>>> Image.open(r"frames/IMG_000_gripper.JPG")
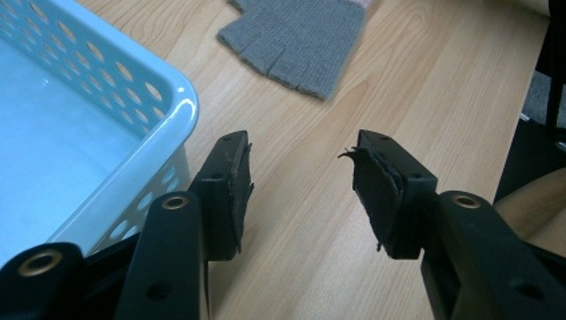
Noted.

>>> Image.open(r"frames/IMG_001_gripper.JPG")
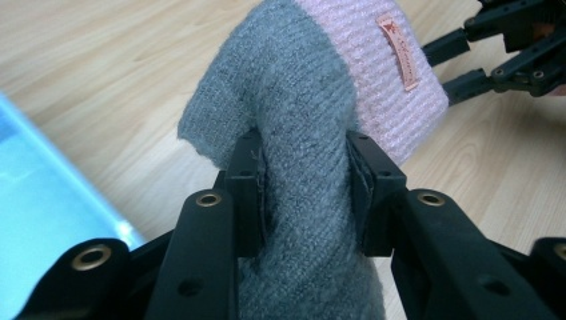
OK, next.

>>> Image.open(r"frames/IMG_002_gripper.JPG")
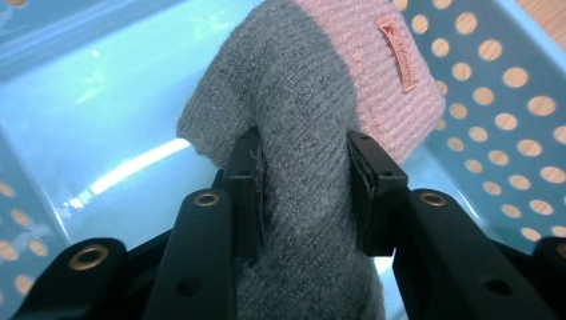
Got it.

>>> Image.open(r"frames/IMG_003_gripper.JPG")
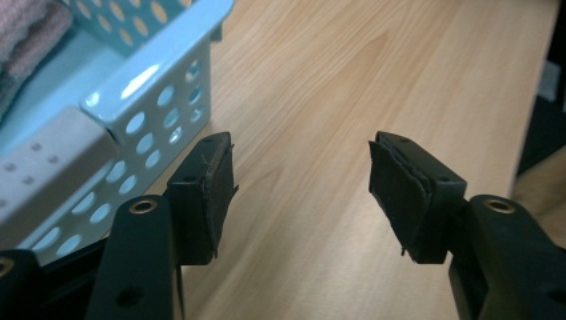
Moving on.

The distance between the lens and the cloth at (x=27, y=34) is fourteen centimetres.
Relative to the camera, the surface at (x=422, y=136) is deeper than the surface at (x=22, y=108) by four centimetres.
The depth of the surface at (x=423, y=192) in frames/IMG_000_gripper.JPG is eight centimetres.
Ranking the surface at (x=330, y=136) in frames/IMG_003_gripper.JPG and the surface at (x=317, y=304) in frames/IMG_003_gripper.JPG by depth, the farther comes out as the surface at (x=330, y=136) in frames/IMG_003_gripper.JPG.
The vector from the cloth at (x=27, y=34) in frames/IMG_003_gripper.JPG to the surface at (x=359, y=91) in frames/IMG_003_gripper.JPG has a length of nineteen centimetres.
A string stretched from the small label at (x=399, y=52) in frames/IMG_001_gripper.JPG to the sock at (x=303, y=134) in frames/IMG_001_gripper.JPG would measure seven centimetres.
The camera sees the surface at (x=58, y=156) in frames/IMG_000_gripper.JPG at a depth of sixteen centimetres.
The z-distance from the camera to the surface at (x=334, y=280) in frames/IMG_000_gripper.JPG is sixteen centimetres.
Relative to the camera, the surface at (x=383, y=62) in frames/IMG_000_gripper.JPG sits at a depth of twenty-four centimetres.
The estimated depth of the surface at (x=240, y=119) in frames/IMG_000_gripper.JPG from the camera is nineteen centimetres.
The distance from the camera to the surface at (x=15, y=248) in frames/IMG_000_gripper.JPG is fourteen centimetres.
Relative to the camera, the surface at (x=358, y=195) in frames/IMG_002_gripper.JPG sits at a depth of eight centimetres.
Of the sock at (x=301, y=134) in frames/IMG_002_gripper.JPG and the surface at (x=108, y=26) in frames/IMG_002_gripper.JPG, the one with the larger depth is the surface at (x=108, y=26) in frames/IMG_002_gripper.JPG.
